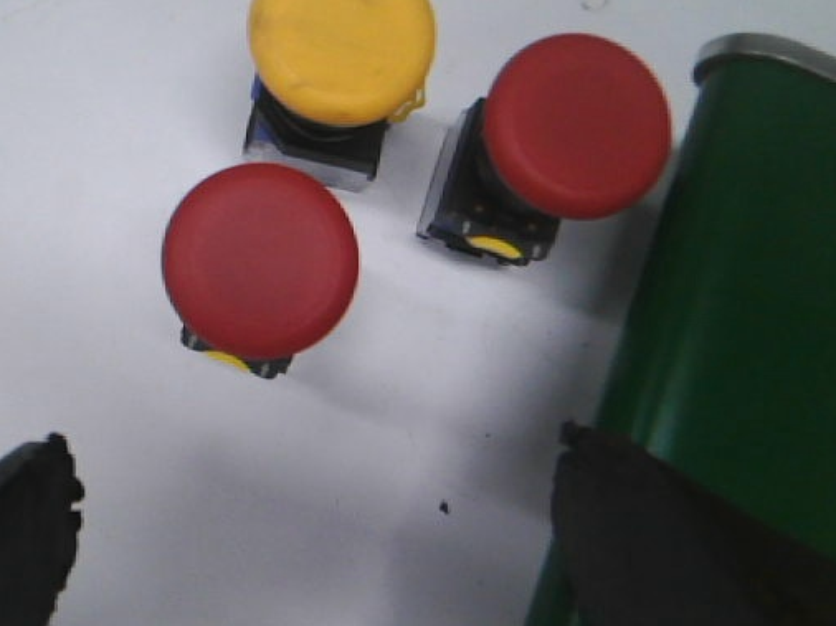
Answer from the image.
What is the depth value of the yellow button at pixel <341, 22>?
[A] 34.9 cm
[B] 16.2 cm
-> B
Grasp planning: width of the red button at pixel <575, 118>?
[A] 2.2 cm
[B] 1.3 cm
[C] 0.8 cm
[D] 3.7 cm
-> D
